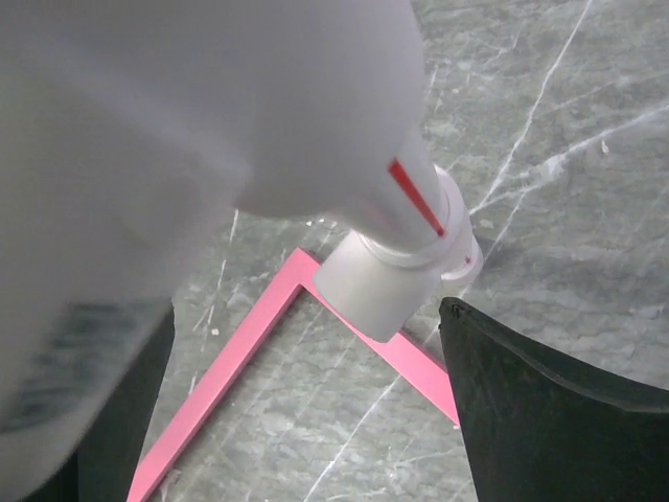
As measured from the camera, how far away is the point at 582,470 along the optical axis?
0.223ft

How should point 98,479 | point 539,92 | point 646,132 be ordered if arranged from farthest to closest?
point 539,92
point 646,132
point 98,479

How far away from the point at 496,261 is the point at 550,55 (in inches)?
5.67

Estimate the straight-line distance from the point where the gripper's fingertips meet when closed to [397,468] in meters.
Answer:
0.214

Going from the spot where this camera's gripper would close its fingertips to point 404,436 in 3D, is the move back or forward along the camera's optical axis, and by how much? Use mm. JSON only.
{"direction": "forward", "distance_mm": 163}

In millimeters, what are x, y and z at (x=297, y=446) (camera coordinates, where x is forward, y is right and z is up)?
(340, -28, -146)

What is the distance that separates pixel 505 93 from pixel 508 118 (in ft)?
0.061

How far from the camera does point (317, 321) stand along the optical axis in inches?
13.62

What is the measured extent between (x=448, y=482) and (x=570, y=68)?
0.284m

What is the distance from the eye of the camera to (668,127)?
27.7 centimetres

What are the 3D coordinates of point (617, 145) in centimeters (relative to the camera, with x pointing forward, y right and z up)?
(28.6, 17.6, 6.6)

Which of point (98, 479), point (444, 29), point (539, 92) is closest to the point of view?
point (98, 479)

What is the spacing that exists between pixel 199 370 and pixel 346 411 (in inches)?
5.30

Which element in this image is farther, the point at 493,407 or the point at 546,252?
the point at 546,252

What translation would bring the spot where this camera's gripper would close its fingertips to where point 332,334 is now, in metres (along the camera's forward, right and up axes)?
(0.191, 0.009, -0.044)

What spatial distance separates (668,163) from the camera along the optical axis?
275 mm

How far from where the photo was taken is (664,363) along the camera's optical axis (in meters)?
0.264

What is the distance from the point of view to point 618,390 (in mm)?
79

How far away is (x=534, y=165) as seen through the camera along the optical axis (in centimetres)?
30.2

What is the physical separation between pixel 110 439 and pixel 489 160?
0.931 ft

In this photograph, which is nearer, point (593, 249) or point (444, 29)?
point (593, 249)

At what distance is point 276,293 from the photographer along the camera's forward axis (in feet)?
1.113

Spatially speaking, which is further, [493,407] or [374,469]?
[374,469]

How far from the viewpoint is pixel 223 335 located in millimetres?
376

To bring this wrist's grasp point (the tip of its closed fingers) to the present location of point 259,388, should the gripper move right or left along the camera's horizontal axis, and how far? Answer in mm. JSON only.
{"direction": "left", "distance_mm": 49}

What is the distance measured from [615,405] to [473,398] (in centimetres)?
5.4

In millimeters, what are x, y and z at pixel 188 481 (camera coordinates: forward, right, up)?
(371, -121, -191)
